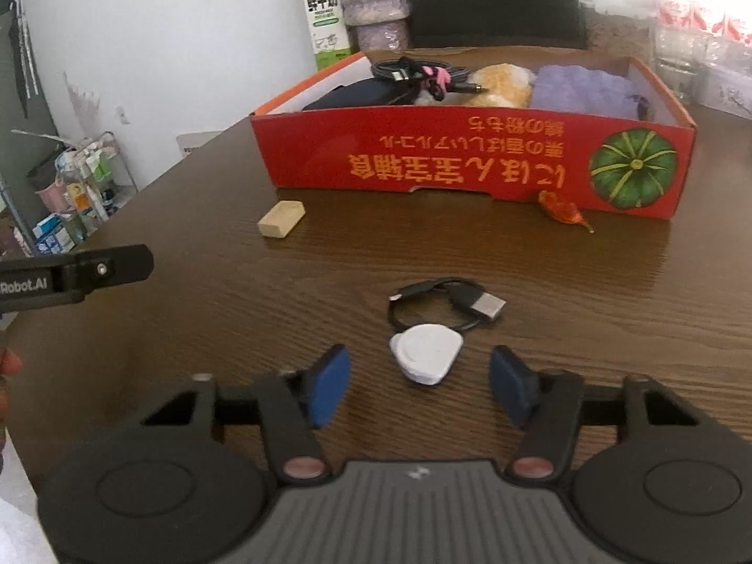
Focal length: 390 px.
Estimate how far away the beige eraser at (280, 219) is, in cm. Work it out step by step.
True span ≈ 3.9 cm
Edges: (263, 236), (301, 201)
Apparent span = √((301 - 263)² + (236 - 201)²) = 52 px
Distance from the camera = focal length × true span / apparent span = 390 × 3.9 / 52 = 29.2 cm
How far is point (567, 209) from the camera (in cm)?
24.0
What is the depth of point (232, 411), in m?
0.077
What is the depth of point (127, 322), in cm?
22.3
